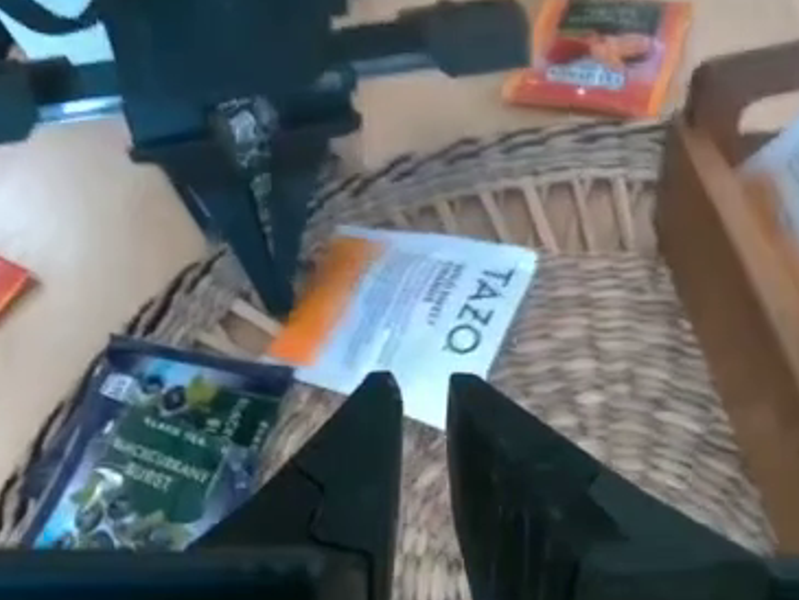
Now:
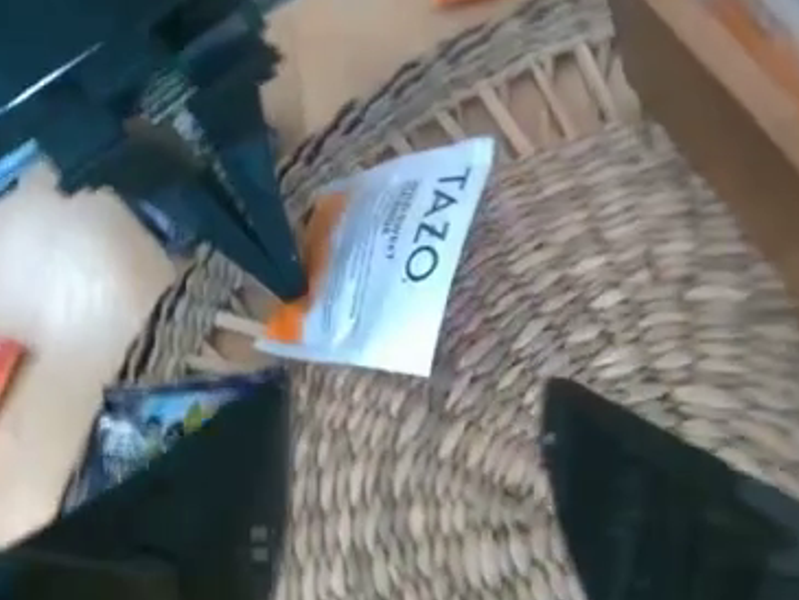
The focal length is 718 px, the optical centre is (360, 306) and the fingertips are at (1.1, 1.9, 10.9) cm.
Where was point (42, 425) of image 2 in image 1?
[36, 352]
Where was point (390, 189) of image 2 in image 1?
[432, 262]
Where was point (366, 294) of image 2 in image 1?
[400, 347]
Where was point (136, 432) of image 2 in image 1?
[136, 384]
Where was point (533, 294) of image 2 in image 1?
[527, 374]
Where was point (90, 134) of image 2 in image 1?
[172, 114]
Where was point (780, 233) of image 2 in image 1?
[746, 392]
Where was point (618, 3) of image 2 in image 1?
[672, 165]
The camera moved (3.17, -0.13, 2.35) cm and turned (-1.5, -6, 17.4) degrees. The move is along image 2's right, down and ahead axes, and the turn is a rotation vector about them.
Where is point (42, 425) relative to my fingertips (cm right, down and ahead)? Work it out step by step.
In image 1: (36, 352)
Lens distortion: small
Without the rotation = (36, 352) rotated by (1.5, 6, -17.4) degrees = (147, 412)
Parallax in x = 147 - 42 = 105 px
Pixels from centre = 147 - 360 = -213 px
Depth = (focal length * move right - pixels from centre * move ahead) / parallax = (718 * 3.17 - (-213) * 2.35) / 105 = (2276.06 - (-500.55)) / 105 = 2776.61 / 105 = 26.4 cm
Right of the camera = (x - centre x) * depth / focal length = (42 - 360) * 26.4 / 718 = -11.7 cm
Down from the camera = (y - centre y) * depth / focal length = (425 - 306) * 26.4 / 718 = 4.4 cm
Offset = (right, down, depth) - fingertips = (-11.7, 4.4, 26.4) - (1.1, 1.9, 10.9) = (-12.8, 2.5, 15.5) cm
Is that point where the fingertips would close? no
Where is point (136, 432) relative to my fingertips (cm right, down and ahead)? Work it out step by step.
In image 1: (136, 384)
Lens distortion: small
Without the rotation = (136, 384) rotated by (1.5, 6, -17.4) degrees = (245, 414)
Parallax in x = 245 - 136 = 109 px
Pixels from centre = 245 - 360 = -115 px
Depth = (focal length * move right - pixels from centre * move ahead) / parallax = (718 * 3.17 - (-115) * 2.35) / 109 = (2276.06 - (-270.25)) / 109 = 2546.31 / 109 = 23.4 cm
Right of the camera = (x - centre x) * depth / focal length = (136 - 360) * 23.4 / 718 = -7.3 cm
Down from the camera = (y - centre y) * depth / focal length = (432 - 306) * 23.4 / 718 = 4.1 cm
Offset = (right, down, depth) - fingertips = (-7.3, 4.1, 23.4) - (1.1, 1.9, 10.9) = (-8.4, 2.2, 12.5) cm
Is that point where the fingertips would close? no
